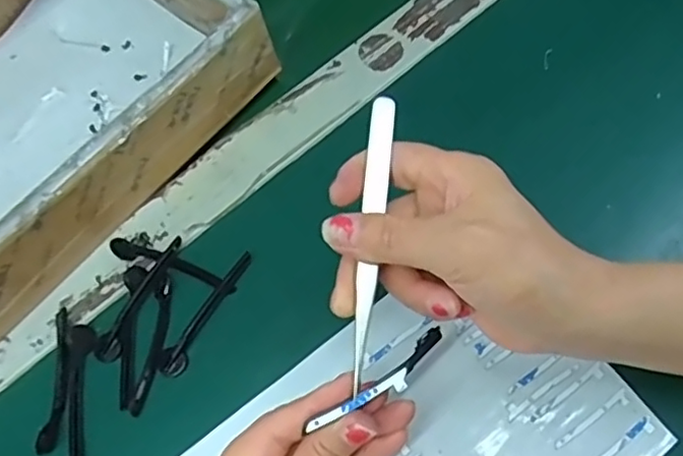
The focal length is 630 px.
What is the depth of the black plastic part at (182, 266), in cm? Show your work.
Edge pixels: (109, 246), (235, 286)
Actual span parallel to the image plane ≈ 7.2 cm
Span in the image = √((235 − 109)² + (286 − 246)²) = 132 px
Depth = focal length × actual span / span in the image = 630 × 7.2 / 132 = 34.4 cm
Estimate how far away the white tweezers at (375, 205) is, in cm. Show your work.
Edge pixels: (385, 96), (355, 397)
Actual span parallel to the image plane ≈ 12.7 cm
Span in the image = √((385 − 355)² + (397 − 96)²) = 302 px
Depth = focal length × actual span / span in the image = 630 × 12.7 / 302 = 26.5 cm
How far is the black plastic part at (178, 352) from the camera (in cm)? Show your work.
Edge pixels: (246, 251), (167, 377)
Actual span parallel to the image plane ≈ 7.8 cm
Span in the image = √((246 − 167)² + (377 − 251)²) = 149 px
Depth = focal length × actual span / span in the image = 630 × 7.8 / 149 = 33.0 cm
